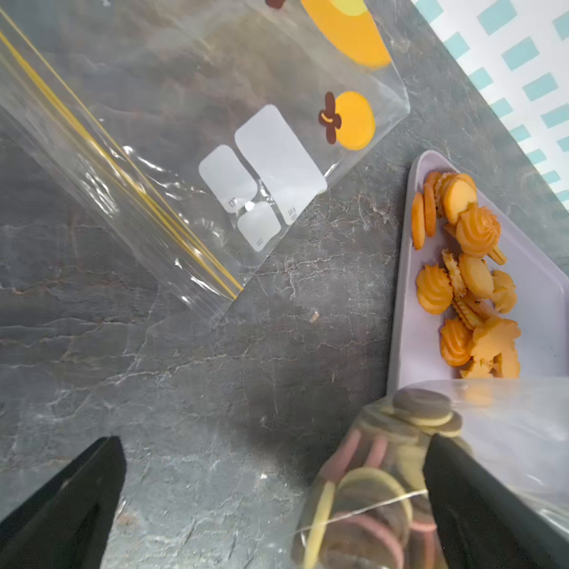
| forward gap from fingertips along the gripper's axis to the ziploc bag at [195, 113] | 5.2 in |
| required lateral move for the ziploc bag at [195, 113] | Left |
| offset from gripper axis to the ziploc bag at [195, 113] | 1.6 in left and 3.3 in up |
